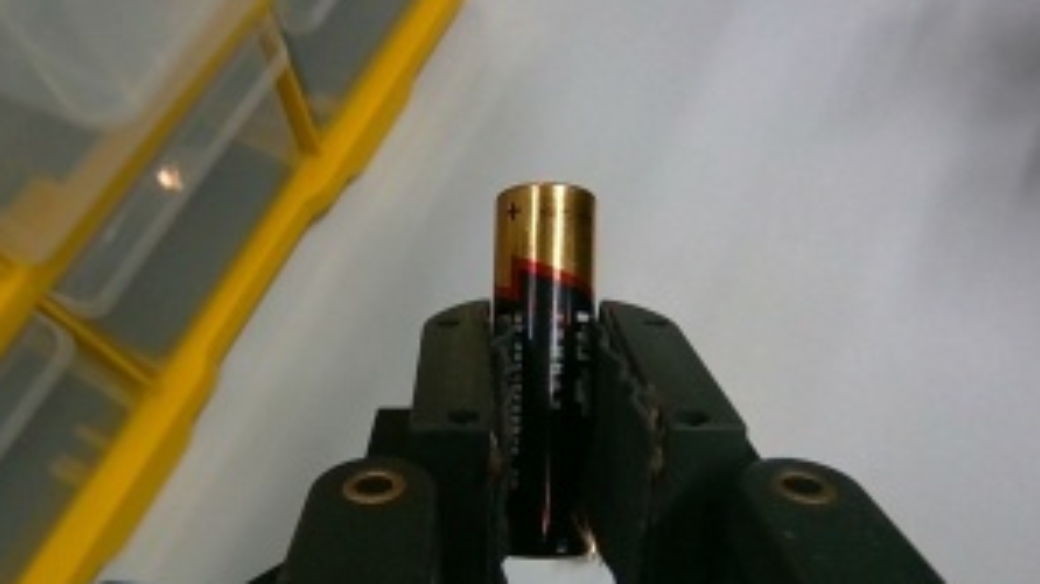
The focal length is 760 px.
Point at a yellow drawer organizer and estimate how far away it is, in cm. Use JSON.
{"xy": [22, 218], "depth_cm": 19.4}
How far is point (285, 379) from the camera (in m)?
0.316
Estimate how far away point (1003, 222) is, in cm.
33.4
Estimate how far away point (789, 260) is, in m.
0.330
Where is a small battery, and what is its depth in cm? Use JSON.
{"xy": [548, 211], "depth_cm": 9.3}
